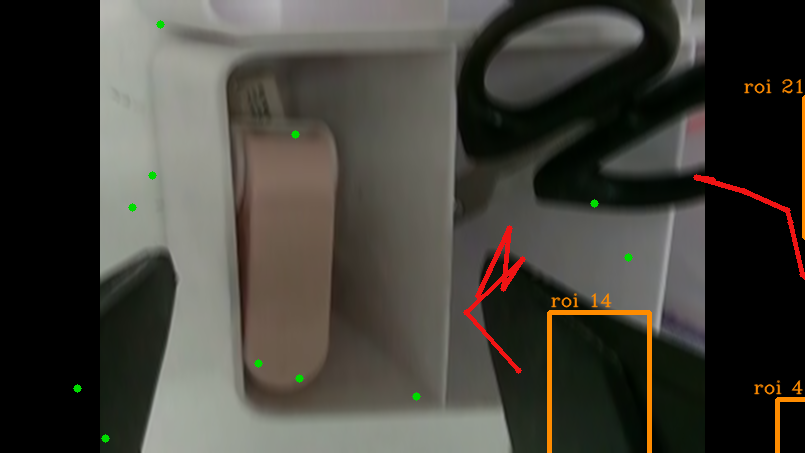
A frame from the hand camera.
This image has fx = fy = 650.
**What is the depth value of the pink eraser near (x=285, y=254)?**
16.3 cm

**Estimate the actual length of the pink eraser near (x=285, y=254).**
6.9 cm

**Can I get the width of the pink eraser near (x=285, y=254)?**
2.4 cm

